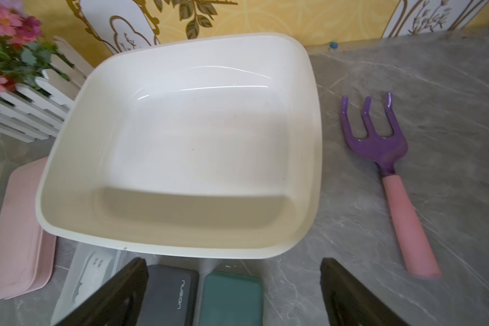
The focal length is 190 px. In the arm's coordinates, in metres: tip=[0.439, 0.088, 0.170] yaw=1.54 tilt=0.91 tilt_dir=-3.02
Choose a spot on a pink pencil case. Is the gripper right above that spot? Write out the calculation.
Pink pencil case: pixel (23, 250)
Spot straight below the gripper: (247, 261)
Gap right in the image ≈ -0.347 m
Gap up in the image ≈ 0.007 m
Image right, in the arm's axes = (cos(yaw), sin(yaw)) = (cos(1.54), sin(1.54)) = (0.031, 1.000)
Image up, in the arm's axes = (-sin(yaw), cos(yaw)) = (-1.000, 0.031)
Move = gap right · image right + gap up · image up = -0.347 · (0.031, 1.000) + 0.007 · (-1.000, 0.031) = (-0.018, -0.347) m
Goal = tip + move = (0.439, 0.088) + (-0.018, -0.347) = (0.421, -0.259) m
Distance to move = √((-0.018)² + (-0.347)²) = 0.347 m
Lined up (within 0.02 m)? 0.347 ≥ 0.02, so no
